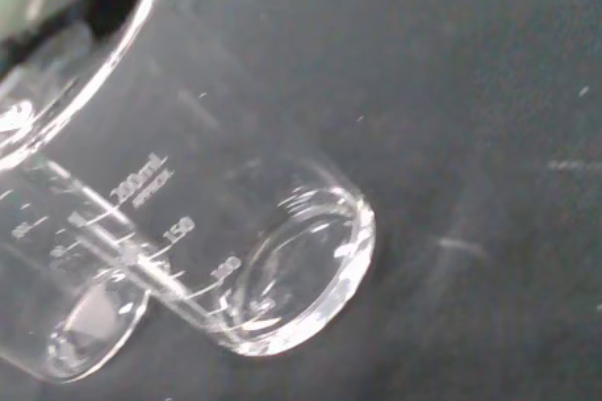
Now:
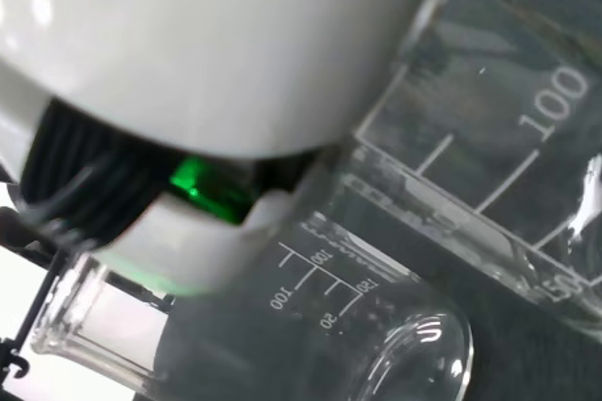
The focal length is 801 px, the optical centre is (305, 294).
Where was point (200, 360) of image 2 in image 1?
out of view
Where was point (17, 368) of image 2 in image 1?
out of view
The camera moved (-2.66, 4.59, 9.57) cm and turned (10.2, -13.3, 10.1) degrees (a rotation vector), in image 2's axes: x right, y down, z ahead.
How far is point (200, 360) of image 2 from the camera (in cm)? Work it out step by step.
Match in image 1: out of view, so can't triangulate
Depth by eye ~ 21.8 cm
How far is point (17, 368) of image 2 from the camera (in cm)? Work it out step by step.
Match in image 1: out of view, so can't triangulate
Depth by eye ~ 69.4 cm
